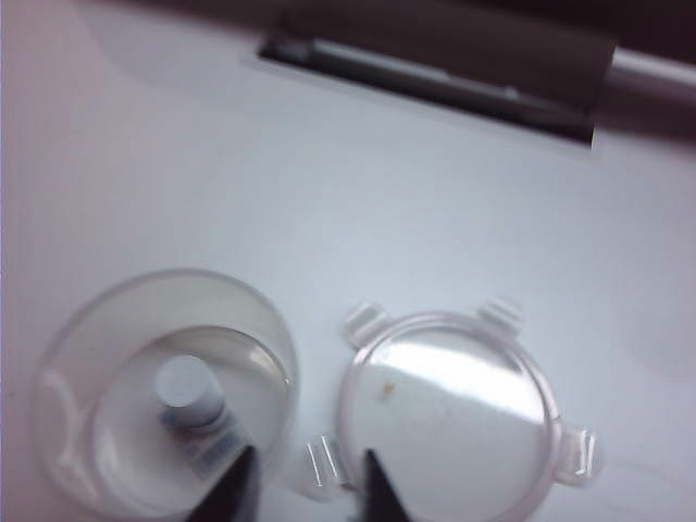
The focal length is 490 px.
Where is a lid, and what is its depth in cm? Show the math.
Position in the image: (446, 397)
Endpoints: (338, 415), (556, 409)
Span in pixels = sqrt((556 - 338)^2 + (415 - 409)^2) = 218 px
Physical span: about 15.8 cm
Depth = focal length * physical span / span in pixels = 490 * 15.8 / 218 = 35.5 cm
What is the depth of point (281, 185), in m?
0.47
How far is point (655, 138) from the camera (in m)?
0.51
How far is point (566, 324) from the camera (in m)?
0.40
